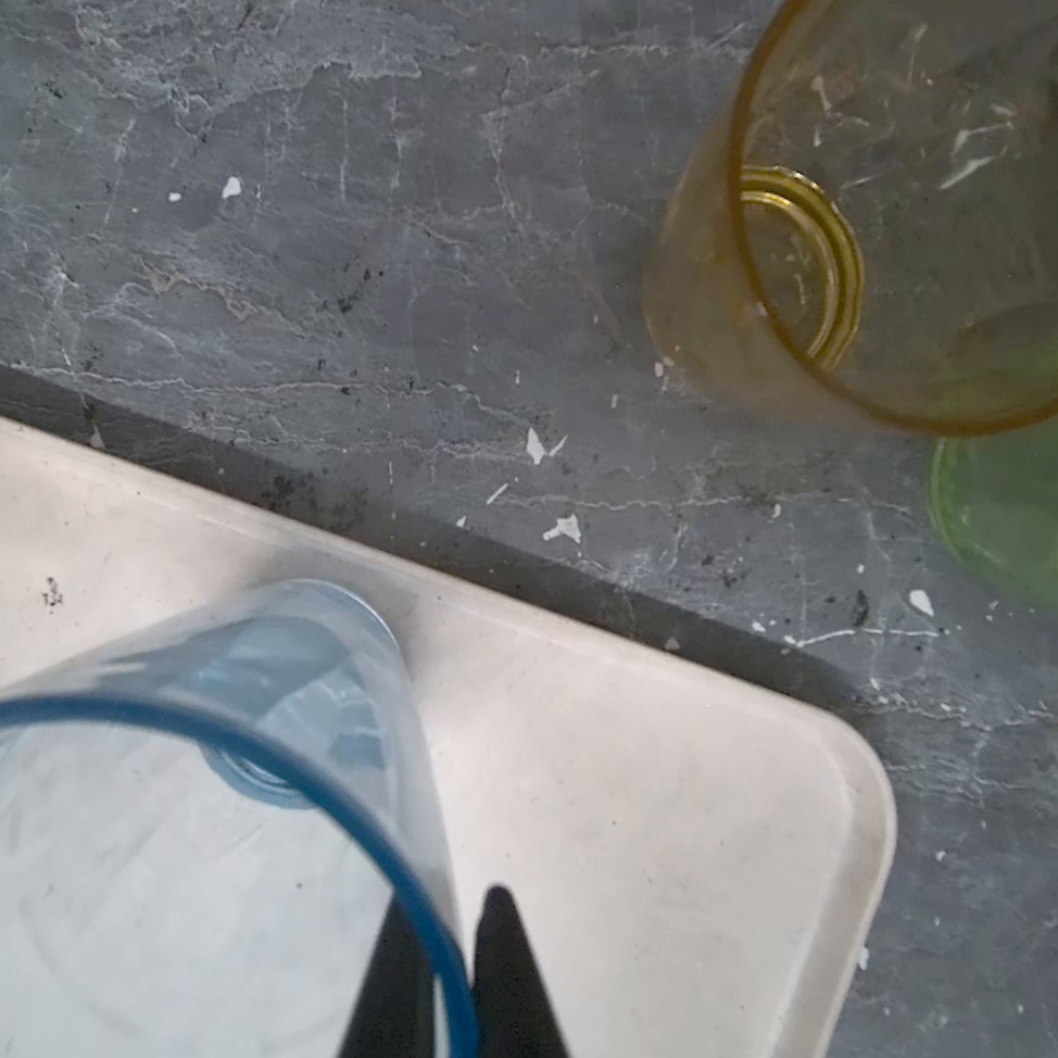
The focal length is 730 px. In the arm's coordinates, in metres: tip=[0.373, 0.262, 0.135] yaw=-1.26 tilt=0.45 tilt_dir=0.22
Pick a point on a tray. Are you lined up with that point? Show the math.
Tray: pixel (674, 809)
Spot straight below the gripper: (453, 680)
Error right in the image ≈ 0.066 m
Error up in the image ≈ -0.037 m
Image right, in the arm's axes = (cos(yaw), sin(yaw)) = (cos(-1.26), sin(-1.26)) = (0.306, -0.952)
Image up, in the arm's axes = (-sin(yaw), cos(yaw)) = (0.952, 0.306)
Move = error right × image right + error up × image up = 0.066 × (0.306, -0.952) + (-0.037) × (0.952, 0.306) = (-0.015, -0.074) m
Target = tip + move = (0.373, 0.262) + (-0.015, -0.074) = (0.358, 0.188) m
Distance to move = √((-0.015)² + (-0.074)²) = 0.076 m
Lined up (within 0.02 m)? 0.076 ≥ 0.02, so no
